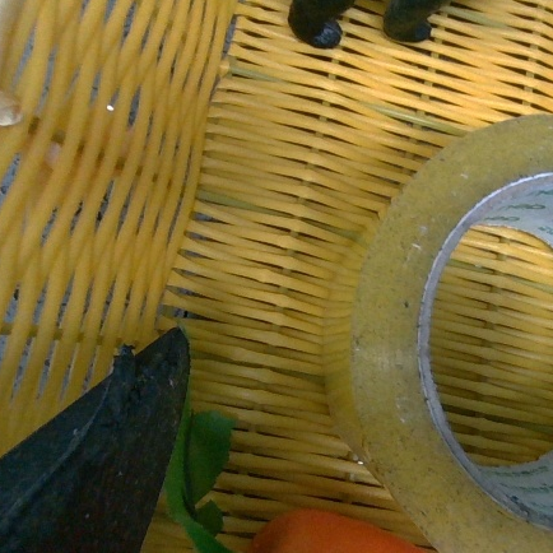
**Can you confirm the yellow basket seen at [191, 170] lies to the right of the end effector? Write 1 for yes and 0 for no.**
0

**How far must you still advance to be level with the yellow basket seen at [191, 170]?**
6.5 centimetres

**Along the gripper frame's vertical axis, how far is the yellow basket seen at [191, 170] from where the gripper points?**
up: 1.3 centimetres

